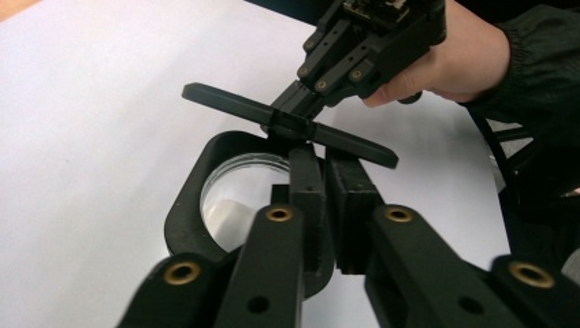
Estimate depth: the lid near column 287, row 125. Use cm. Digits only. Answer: 12
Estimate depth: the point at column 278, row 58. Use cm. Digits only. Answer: 34
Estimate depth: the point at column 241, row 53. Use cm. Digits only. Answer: 33
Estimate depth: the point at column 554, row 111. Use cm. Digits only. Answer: 22
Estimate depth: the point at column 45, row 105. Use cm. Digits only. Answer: 23
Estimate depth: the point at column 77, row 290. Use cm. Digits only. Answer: 17
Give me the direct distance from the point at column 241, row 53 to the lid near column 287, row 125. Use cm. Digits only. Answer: 24
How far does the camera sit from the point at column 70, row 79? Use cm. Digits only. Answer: 26
